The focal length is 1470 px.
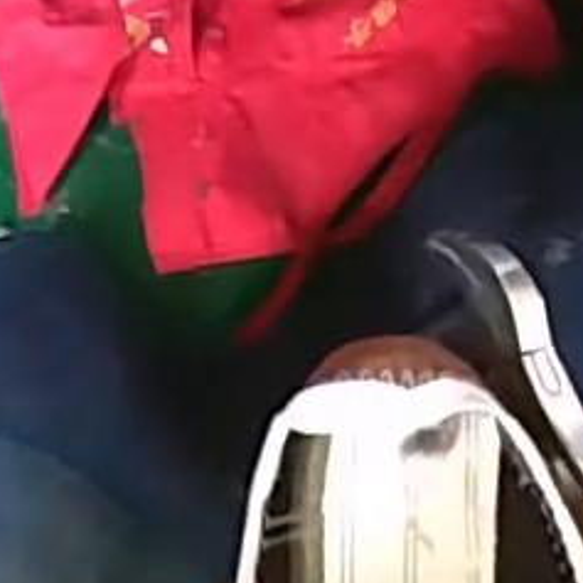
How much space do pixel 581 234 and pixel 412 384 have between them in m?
0.164

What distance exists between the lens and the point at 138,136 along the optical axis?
1.061 m

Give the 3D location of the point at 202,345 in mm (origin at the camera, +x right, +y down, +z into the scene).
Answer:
(-62, 37, 1048)

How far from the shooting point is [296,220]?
3.428ft

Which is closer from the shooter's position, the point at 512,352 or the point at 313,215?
the point at 512,352

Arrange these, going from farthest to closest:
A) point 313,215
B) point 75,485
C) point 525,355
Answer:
point 313,215
point 75,485
point 525,355

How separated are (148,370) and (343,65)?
0.853 feet

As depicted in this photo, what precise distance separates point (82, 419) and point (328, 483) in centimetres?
14.3

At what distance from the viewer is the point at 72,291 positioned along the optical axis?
576 millimetres

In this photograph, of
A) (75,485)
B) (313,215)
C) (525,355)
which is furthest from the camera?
(313,215)

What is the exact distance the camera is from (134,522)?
52.9 cm

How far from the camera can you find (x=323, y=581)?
0.419 meters

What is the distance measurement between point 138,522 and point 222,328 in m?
0.520

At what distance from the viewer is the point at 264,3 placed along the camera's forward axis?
3.594 feet

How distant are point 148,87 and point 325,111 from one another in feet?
0.427

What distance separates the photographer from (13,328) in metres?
0.558

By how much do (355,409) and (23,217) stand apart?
0.661 metres

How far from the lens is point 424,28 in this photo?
1072mm

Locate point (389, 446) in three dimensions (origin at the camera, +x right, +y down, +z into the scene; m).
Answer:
(0.028, 0.044, 0.422)

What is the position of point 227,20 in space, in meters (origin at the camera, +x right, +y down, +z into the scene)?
(-0.048, -0.202, 1.093)

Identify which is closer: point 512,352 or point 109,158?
point 512,352

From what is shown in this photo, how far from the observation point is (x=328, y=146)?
1051 mm
